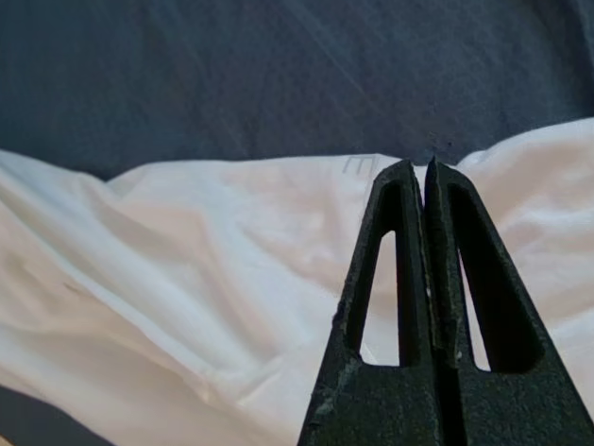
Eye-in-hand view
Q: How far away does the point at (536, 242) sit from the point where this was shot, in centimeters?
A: Estimated at 22 cm.
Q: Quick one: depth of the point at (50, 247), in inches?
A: That's 15 in.
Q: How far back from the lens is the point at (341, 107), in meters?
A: Around 0.33 m.
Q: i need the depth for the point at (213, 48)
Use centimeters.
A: That's 40 cm.
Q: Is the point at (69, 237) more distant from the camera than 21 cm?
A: yes
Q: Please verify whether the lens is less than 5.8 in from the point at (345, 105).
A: no
